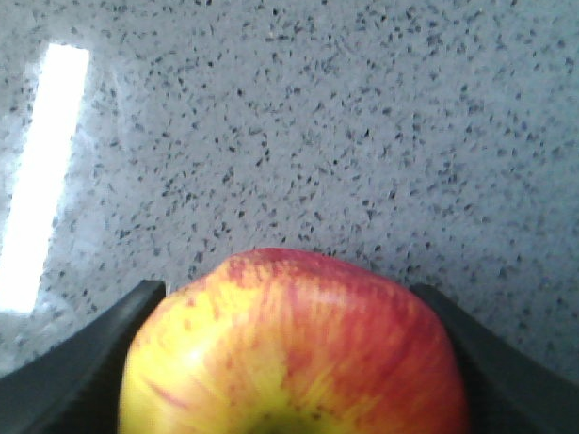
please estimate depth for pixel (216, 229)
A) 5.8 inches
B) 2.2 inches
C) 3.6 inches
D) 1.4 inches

A)

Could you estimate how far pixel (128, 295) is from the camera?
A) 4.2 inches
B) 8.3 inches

A)

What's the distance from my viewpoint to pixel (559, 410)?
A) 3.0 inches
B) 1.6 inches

A)

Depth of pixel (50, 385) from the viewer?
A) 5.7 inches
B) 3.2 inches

B)

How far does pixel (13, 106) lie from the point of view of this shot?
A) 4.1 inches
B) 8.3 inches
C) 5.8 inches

C)

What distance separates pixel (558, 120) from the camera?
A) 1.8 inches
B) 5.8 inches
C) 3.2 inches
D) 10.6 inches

B)

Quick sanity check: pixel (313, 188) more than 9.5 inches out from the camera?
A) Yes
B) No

B)

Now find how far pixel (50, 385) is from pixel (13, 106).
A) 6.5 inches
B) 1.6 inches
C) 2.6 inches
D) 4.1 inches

D)

